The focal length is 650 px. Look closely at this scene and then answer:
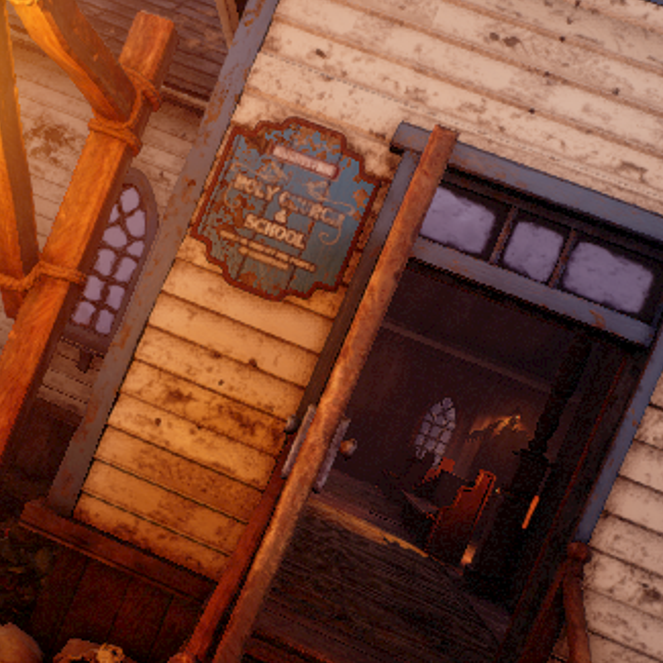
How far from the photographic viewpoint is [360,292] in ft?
12.3

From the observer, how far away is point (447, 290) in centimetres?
1684

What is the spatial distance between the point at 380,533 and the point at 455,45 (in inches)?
240

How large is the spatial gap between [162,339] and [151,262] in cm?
46

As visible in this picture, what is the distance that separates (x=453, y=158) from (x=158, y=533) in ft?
8.89

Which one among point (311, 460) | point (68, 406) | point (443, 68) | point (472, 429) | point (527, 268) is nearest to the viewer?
point (311, 460)

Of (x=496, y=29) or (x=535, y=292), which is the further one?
(x=496, y=29)

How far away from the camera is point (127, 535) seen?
3652 millimetres

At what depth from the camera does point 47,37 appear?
2161 millimetres

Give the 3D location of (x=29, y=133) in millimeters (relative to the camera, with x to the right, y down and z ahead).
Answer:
(-3790, -2424, 8198)

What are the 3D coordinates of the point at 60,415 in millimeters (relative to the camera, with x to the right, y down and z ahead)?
(-3318, 1033, 7607)

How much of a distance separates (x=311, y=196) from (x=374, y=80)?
2.52 ft

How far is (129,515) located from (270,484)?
102 centimetres

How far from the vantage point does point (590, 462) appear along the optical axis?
3.77 meters

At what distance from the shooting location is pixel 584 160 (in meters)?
3.97

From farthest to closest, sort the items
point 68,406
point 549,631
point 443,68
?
1. point 68,406
2. point 443,68
3. point 549,631

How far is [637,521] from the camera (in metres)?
3.67

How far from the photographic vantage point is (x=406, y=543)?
8483 millimetres

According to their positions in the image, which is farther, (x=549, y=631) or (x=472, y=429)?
(x=472, y=429)

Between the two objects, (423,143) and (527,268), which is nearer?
(423,143)

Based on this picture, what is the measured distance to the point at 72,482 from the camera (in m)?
3.67

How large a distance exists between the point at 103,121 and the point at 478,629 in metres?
4.76

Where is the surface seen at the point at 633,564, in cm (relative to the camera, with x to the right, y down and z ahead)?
(165, 130, 364)
